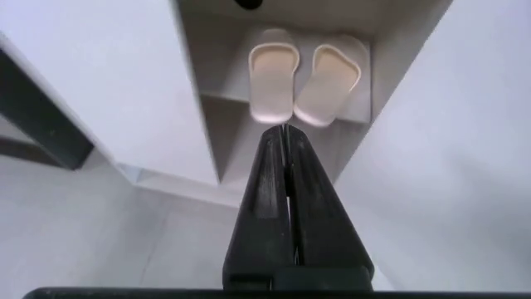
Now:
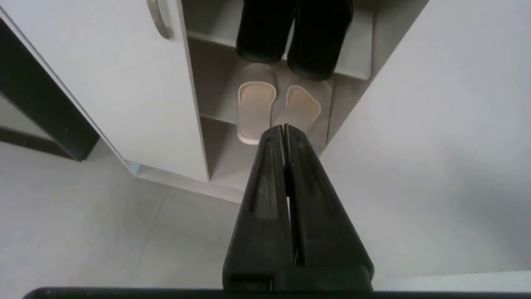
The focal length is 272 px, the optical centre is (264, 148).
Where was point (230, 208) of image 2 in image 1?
hidden
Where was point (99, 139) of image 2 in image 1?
[97, 146]
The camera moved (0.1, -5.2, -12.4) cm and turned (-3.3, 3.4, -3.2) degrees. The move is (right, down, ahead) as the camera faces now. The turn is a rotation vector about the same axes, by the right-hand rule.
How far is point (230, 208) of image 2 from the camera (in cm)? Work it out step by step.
In image 1: hidden, so can't triangulate
Depth ~ 85.1 cm
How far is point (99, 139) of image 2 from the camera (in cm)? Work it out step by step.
In image 1: (97, 146)
Lens distortion: small
With the camera's turn undone = (97, 146) rotated by (3.3, -3.4, 3.2) degrees = (74, 120)
Shift in x = 74 - 99 = -25 px
Pixels from centre = 74 - 264 = -190 px
Depth = (focal length * move right - pixels from centre * move ahead) / shift = (272 * 0.1 - (-190) * (-12.4)) / (-25) = (27.2 - 2356) / (-25) = -2328.8 / (-25) = 93.2 cm
